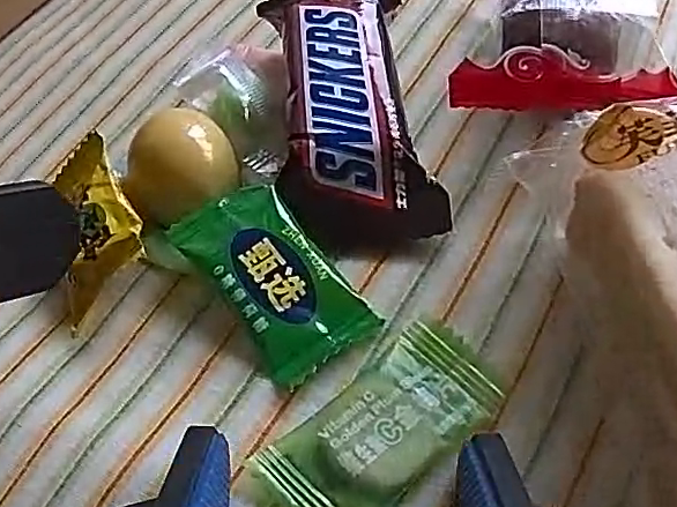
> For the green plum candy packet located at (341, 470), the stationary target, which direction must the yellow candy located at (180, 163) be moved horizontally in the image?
Right.
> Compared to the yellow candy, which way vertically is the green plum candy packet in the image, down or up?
Down.
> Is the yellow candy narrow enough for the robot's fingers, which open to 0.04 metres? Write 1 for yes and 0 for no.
1
